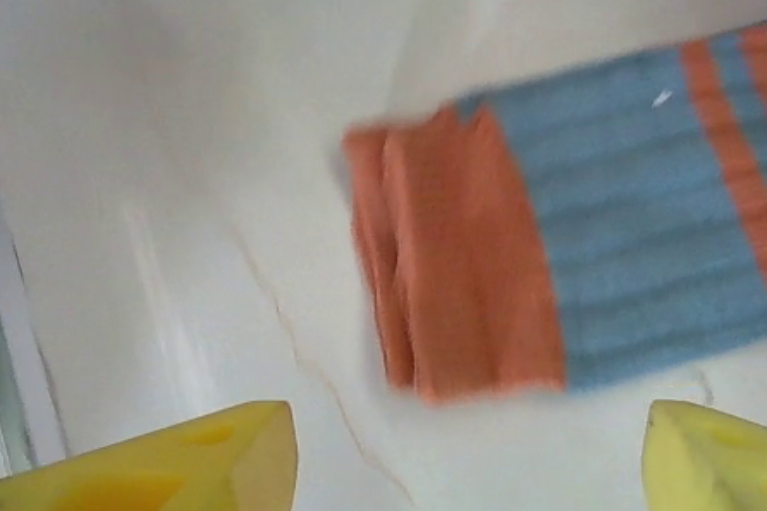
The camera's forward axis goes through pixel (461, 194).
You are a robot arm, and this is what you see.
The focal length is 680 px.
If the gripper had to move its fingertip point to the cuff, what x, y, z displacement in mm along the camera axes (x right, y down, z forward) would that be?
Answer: -3, -17, 89
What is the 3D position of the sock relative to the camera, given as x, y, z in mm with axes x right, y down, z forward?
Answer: 73, 3, 188
